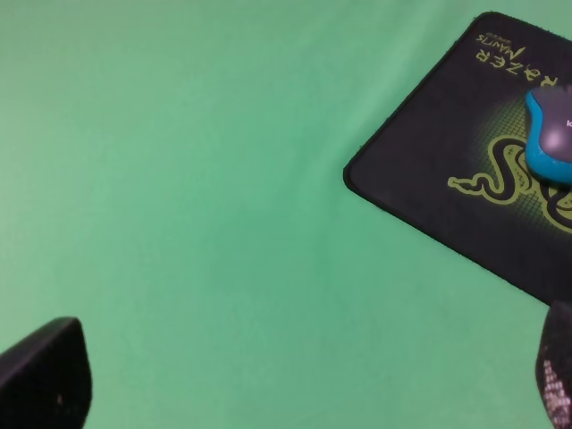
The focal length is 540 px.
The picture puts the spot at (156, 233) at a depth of 41 centimetres.
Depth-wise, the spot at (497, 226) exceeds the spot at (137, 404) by 29 centimetres.
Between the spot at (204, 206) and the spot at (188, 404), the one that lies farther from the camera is the spot at (204, 206).
